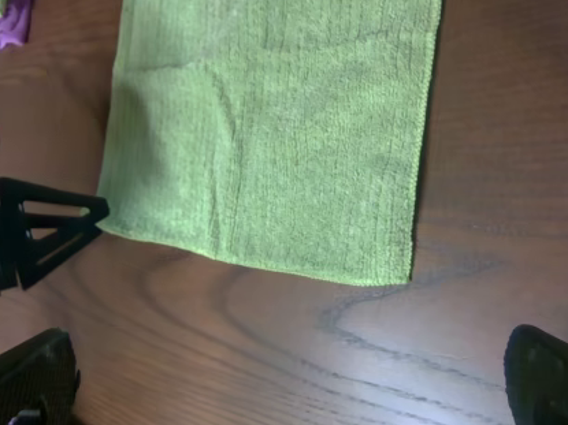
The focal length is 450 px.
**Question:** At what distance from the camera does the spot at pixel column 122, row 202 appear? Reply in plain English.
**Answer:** I'd estimate 0.407 m.

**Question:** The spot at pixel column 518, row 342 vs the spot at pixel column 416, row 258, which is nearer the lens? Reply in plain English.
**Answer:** The spot at pixel column 518, row 342 is the nearer one.

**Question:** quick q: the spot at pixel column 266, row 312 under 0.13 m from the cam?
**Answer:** no

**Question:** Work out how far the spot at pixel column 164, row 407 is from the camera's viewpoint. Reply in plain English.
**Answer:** 0.370 m, roughly.

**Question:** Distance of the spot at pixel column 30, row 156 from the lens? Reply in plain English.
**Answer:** It's 0.514 m away.

